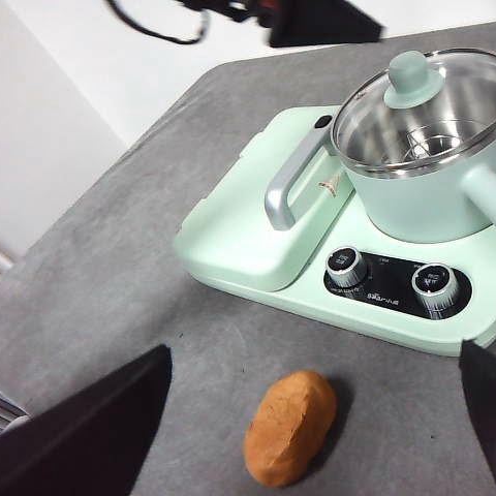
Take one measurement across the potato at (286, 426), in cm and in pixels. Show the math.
Real size ≈ 6.0 cm
Endpoints: (256, 412), (323, 445)
Size in pixels = √((323 - 256)² + (445 - 412)²) = 75 px
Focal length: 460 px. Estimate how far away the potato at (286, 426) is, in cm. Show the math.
Depth = focal length · real size / size in pixels = 460 · 6.0 / 75 = 36.8 cm
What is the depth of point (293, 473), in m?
0.36
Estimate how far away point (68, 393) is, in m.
0.55
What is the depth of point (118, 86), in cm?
135.4
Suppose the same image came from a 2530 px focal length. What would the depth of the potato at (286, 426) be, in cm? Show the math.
Depth = focal length · real size / size in pixels = 2530 · 6.0 / 75 = 202.4 cm
